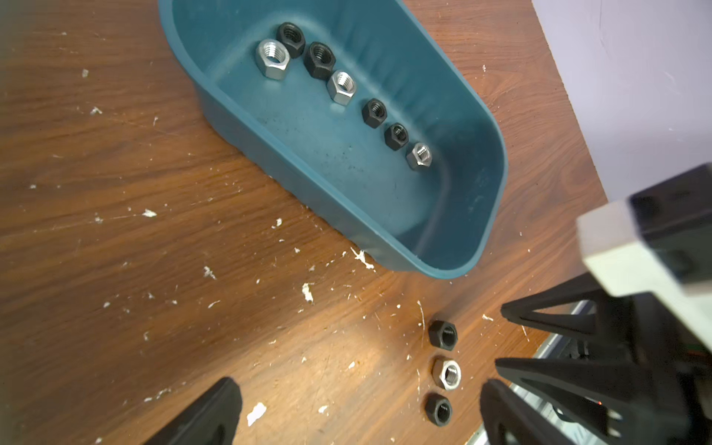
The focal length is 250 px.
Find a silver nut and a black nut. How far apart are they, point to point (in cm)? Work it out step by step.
Silver nut: pixel (270, 53), depth ≈ 20.5 cm
Black nut: pixel (441, 331), depth ≈ 23.3 cm
Difference in the image plane ≈ 26.9 cm
Depth difference = 23.3 - 20.5 = 2.8 cm
Straight-line distance = sqrt(difference in the image plane^2 + depth difference^2) = sqrt(26.9^2 + 2.8^2) = 27.0 cm
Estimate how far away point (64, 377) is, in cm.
13.2
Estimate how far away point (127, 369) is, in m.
0.14
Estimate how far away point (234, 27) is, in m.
0.19
